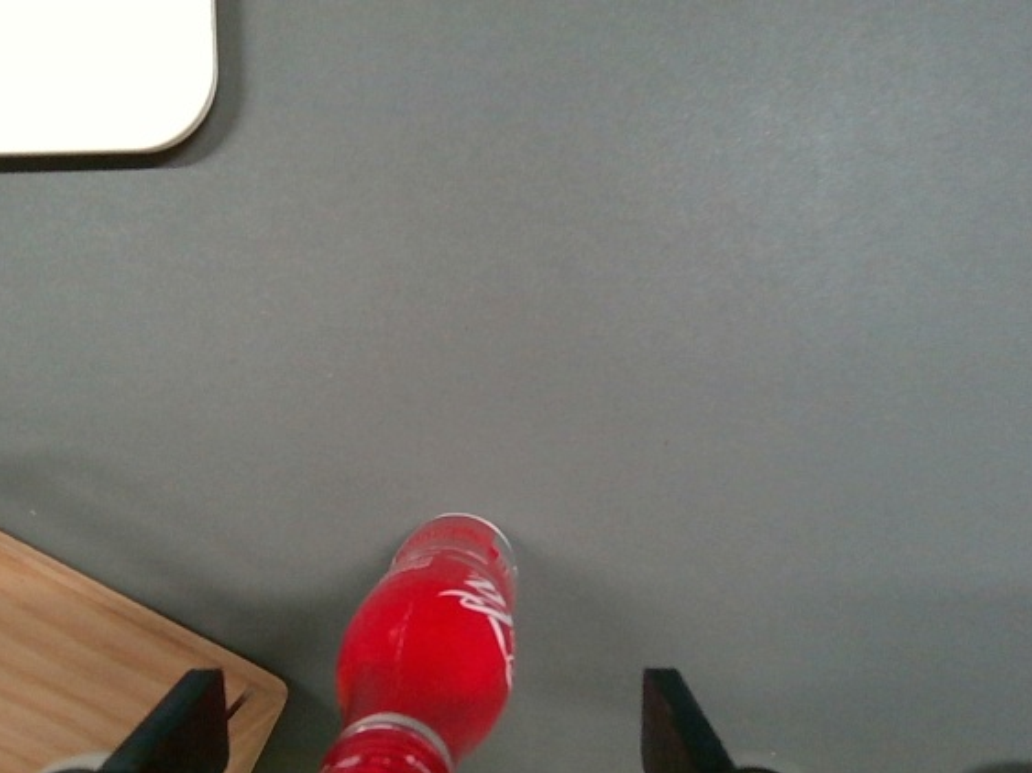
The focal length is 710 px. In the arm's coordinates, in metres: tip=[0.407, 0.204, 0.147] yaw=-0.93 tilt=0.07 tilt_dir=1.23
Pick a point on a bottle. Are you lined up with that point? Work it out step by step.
Bottle: at (426, 680)
Going straight down, the gripper lands at: (440, 629)
Error right in the image ≈ -0.003 m
Error up in the image ≈ -0.010 m
Image right, in the arm's axes = (cos(yaw), sin(yaw)) = (cos(-0.93), sin(-0.93)) = (0.598, -0.802)
Image up, in the arm's axes = (-sin(yaw), cos(yaw)) = (0.802, 0.598)
Move = error right · image right + error up · image up = -0.003 · (0.598, -0.802) + (-0.010) · (0.802, 0.598) = (-0.010, -0.004) m
Target = tip + move = (0.407, 0.204) + (-0.010, -0.004) = (0.397, 0.200) m
Distance to move = √((-0.010)² + (-0.004)²) = 0.011 m
Lined up (within 0.02 m)? 0.011 < 0.02, so yes
